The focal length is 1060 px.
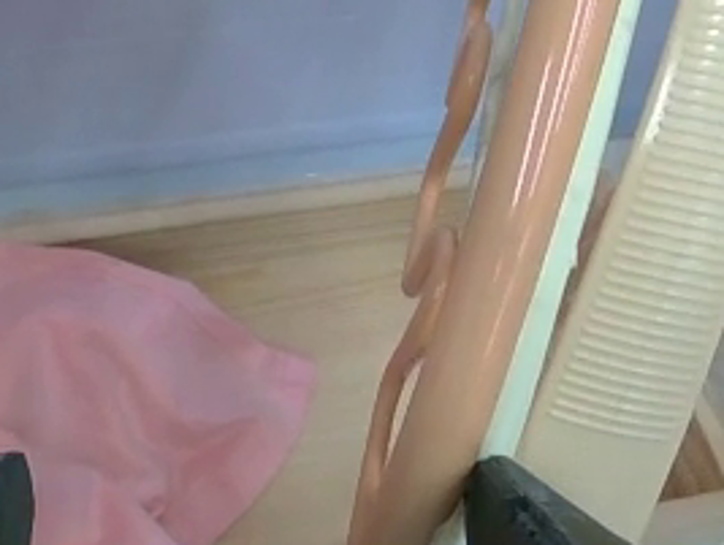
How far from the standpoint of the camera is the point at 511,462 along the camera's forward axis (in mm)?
140

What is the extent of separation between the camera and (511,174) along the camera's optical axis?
13.9 cm

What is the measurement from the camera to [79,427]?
504mm

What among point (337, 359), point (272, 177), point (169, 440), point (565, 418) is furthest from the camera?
point (272, 177)

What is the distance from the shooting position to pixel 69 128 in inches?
25.47

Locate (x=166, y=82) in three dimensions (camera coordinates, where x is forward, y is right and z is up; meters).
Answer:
(0.643, -0.119, 0.115)

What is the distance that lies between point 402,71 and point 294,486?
28.3cm

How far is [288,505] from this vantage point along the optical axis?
1.827 ft

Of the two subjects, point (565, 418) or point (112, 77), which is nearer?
point (565, 418)

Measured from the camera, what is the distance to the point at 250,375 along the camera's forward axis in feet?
1.879

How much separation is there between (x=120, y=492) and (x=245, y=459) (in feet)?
0.283

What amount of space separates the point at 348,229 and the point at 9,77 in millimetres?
217

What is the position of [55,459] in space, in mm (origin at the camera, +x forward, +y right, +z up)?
(475, -142, -87)

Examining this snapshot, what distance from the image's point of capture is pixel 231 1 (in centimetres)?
60.8

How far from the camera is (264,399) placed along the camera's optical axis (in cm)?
57.3

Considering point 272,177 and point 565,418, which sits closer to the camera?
point 565,418

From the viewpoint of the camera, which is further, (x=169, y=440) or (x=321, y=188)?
(x=321, y=188)

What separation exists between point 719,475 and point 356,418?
0.626 ft

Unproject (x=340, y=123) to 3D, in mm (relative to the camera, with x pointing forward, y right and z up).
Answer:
(716, -16, 98)

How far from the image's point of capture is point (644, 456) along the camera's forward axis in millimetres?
148

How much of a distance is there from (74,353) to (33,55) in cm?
19.0

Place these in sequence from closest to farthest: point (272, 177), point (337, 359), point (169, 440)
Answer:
point (169, 440), point (337, 359), point (272, 177)

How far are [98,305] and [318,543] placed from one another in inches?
6.64
